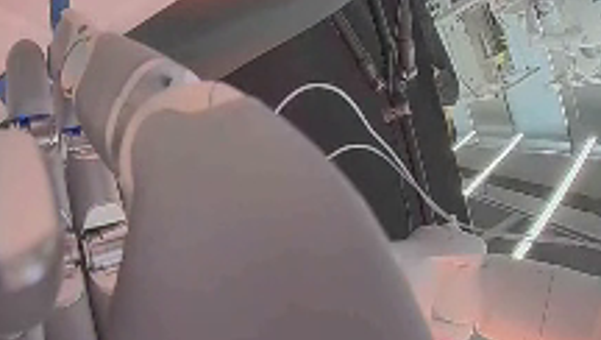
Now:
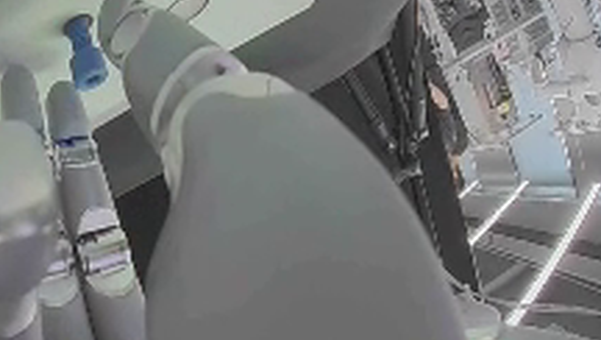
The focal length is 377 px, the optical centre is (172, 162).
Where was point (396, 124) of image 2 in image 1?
[385, 64]
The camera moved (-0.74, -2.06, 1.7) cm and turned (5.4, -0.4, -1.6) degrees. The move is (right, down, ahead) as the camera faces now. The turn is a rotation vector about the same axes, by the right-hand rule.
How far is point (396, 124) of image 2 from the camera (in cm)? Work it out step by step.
Same point in image 1: (385, 64)
Lens distortion: too large to triangulate
Depth by eye ≈ 64.3 cm
